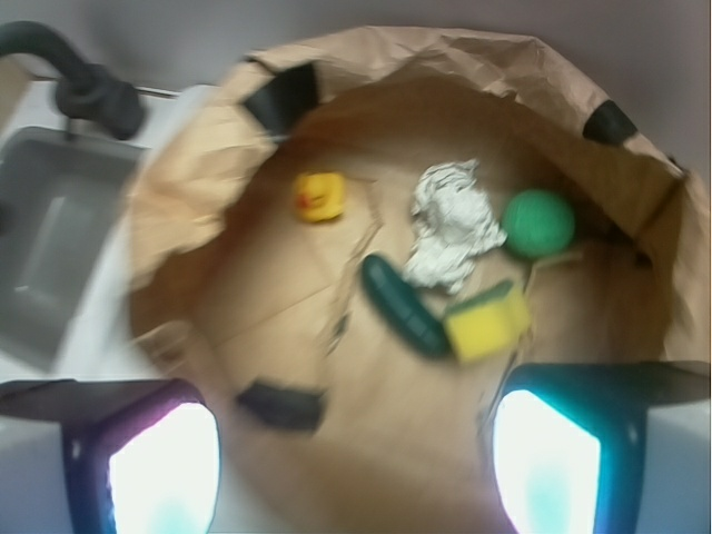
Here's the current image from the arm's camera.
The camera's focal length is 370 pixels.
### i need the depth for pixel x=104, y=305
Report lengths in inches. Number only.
9.6

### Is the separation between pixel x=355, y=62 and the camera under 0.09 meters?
No

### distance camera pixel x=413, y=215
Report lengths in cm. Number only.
23.7

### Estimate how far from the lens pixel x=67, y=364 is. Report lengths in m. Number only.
0.238

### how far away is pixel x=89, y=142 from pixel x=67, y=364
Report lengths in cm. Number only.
19.0

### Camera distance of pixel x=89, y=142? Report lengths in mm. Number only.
305

